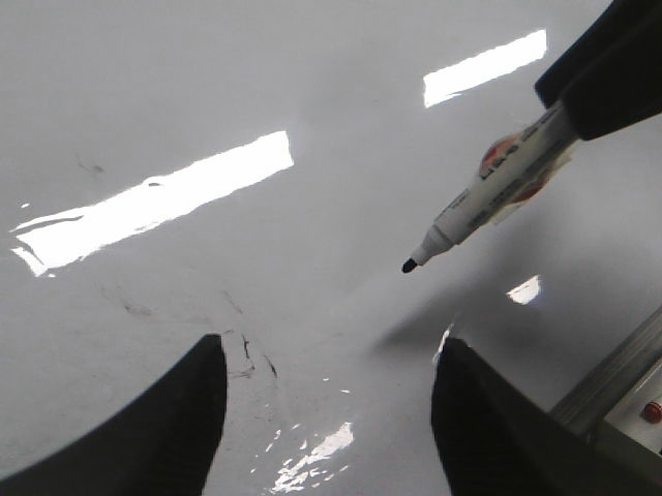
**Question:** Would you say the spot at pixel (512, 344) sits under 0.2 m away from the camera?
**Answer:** Nope.

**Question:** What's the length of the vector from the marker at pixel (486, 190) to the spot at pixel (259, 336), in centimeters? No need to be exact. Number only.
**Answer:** 12

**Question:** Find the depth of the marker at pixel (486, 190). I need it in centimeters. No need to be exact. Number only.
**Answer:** 21

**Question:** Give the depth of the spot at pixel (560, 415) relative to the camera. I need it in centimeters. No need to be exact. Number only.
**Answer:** 27

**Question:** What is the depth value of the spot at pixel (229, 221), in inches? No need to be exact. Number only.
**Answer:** 10

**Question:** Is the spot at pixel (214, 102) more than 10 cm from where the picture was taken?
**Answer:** Yep.

